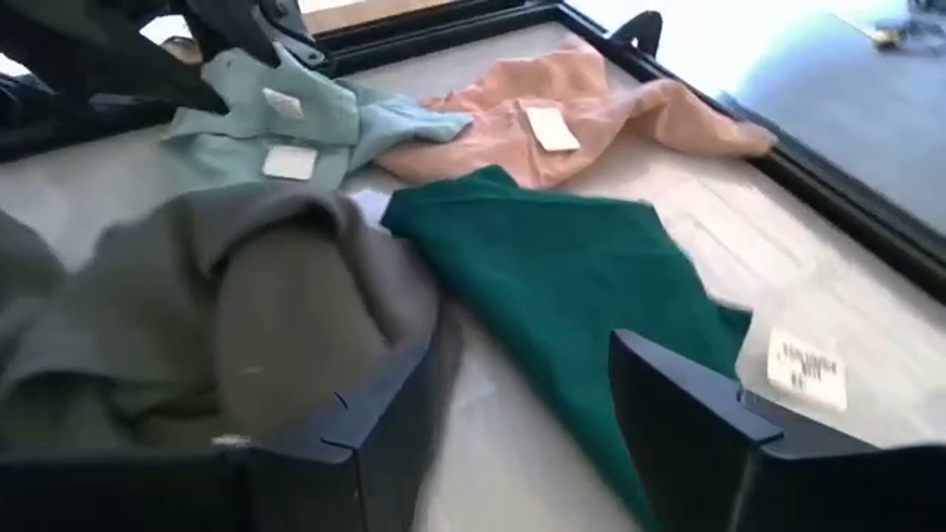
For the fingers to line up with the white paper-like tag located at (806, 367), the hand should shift 186 mm right.
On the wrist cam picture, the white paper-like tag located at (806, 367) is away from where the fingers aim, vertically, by 102 mm down.
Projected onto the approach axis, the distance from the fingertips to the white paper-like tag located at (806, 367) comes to 154 mm.
